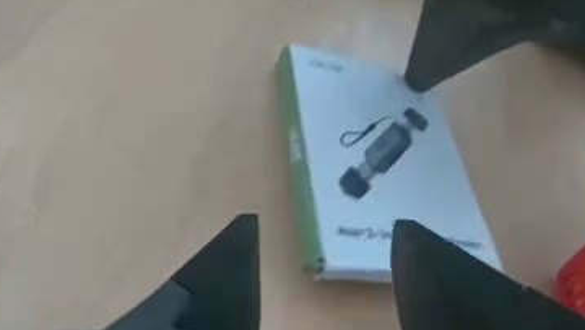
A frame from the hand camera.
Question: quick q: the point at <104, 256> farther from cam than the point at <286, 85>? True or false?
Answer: false

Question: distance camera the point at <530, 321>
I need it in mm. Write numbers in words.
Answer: sixty-eight millimetres

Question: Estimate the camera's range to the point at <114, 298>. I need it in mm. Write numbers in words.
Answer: one hundred seventy-five millimetres

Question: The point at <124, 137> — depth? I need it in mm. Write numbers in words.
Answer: two hundred nine millimetres

